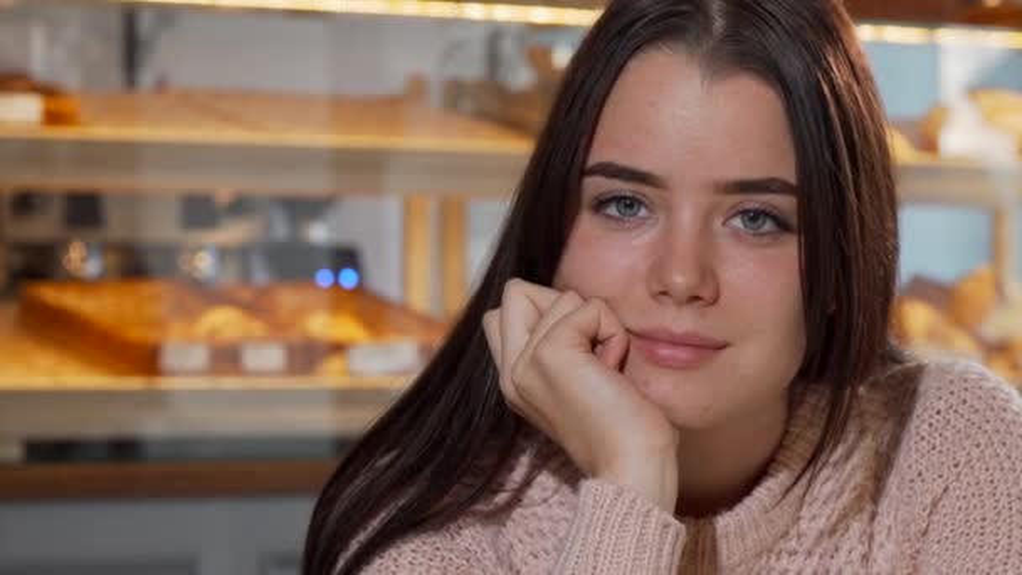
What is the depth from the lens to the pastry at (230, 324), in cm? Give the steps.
Edges: (191, 328), (268, 328)
Real size across the view ≈ 11.9 cm
Size in the image = 268 - 191 = 77 px
Focal length ≈ 1660 px
Distance = focal length * real size / size in the image = 1660 * 11.9 / 77 = 256.5 cm
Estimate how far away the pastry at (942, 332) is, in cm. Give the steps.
Edges: (893, 316), (983, 352)
Real size across the view ≈ 16.4 cm
Size in the image = sqrt((983 - 893)^2 + (352 - 316)^2) = 97 px
Distance = focal length * real size / size in the image = 1660 * 16.4 / 97 = 280.7 cm
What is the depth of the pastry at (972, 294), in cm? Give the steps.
Edges: (973, 270), (972, 331)
Real size across the view ≈ 10.4 cm
Size in the image = sqrt((973 - 972)^2 + (331 - 270)^2) = 61 px
Distance = focal length * real size / size in the image = 1660 * 10.4 / 61 = 283.0 cm
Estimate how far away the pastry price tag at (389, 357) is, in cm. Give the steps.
Edges: (346, 360), (422, 355)
Real size across the view ≈ 11.8 cm
Size in the image = sqrt((422 - 346)^2 + (360 - 355)^2) = 76 px
Distance = focal length * real size / size in the image = 1660 * 11.8 / 76 = 257.7 cm
